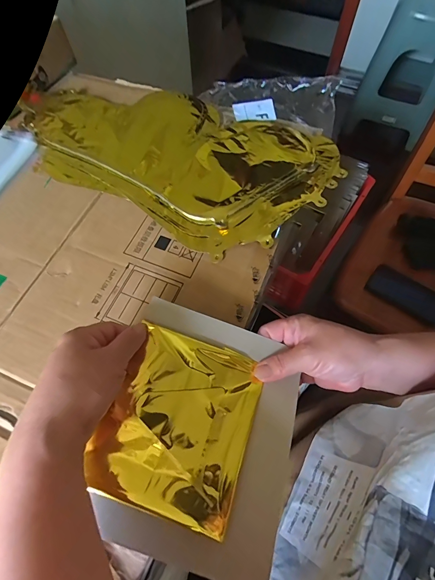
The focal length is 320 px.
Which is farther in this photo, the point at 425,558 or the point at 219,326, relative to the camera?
the point at 219,326

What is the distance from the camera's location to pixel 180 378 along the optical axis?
291mm

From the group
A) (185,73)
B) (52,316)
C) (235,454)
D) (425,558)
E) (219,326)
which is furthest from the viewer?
(185,73)

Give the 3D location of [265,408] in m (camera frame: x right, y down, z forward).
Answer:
(0.045, 0.110, 0.297)

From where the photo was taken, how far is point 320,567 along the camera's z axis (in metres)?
0.24

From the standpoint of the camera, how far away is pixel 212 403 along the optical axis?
0.944 feet

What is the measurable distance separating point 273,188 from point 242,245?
0.319ft

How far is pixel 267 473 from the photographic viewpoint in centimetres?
27.6

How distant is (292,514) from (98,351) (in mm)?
245

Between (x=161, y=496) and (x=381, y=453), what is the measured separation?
190mm

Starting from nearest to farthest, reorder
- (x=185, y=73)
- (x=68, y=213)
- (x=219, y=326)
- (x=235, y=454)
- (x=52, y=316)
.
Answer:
1. (x=235, y=454)
2. (x=219, y=326)
3. (x=52, y=316)
4. (x=68, y=213)
5. (x=185, y=73)

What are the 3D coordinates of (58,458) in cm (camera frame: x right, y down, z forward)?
(-9.6, 10.1, 19.2)

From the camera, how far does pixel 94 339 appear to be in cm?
26.4

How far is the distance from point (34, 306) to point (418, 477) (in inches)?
15.02

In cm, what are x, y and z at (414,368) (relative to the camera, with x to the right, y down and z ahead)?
(17.7, 7.1, 28.8)

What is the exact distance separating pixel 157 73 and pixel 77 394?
4.821 feet

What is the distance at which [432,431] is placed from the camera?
21.3cm

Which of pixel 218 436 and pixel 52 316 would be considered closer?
pixel 218 436

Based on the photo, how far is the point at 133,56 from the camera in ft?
4.19

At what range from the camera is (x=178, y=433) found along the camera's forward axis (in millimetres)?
271

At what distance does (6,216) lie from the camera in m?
0.42

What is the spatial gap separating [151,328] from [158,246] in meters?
0.13

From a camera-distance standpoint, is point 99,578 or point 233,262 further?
point 233,262
